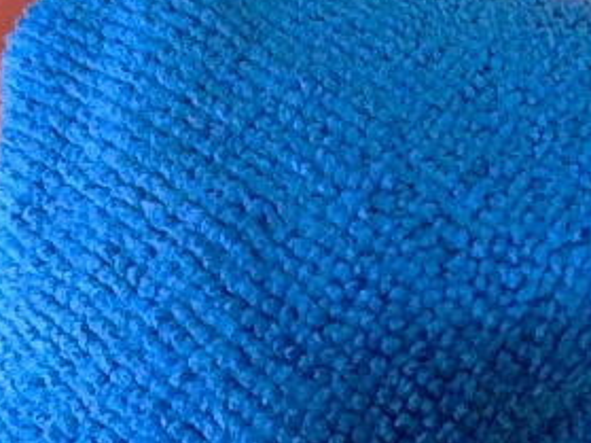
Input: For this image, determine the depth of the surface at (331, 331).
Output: 7.9 centimetres
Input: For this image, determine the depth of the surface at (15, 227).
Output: 8.7 centimetres
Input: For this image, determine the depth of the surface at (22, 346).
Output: 8.5 centimetres
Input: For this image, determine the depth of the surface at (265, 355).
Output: 7.8 centimetres
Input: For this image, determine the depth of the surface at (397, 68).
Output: 9.0 centimetres
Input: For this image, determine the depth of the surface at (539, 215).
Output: 8.2 centimetres
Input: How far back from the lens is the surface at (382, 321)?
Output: 7.9 centimetres
